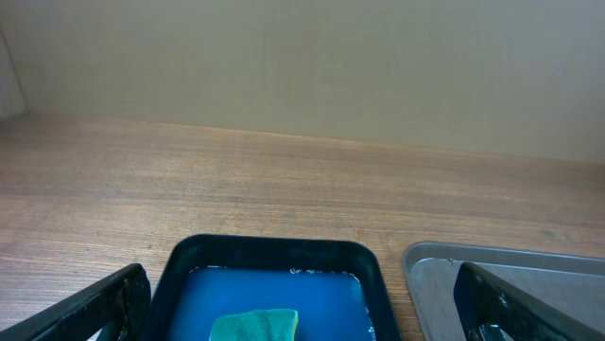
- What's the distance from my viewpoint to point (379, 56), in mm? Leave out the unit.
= 540
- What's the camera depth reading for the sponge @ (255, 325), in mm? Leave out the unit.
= 226
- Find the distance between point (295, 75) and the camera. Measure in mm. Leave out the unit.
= 557
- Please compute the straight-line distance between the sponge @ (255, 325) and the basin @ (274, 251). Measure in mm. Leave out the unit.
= 80
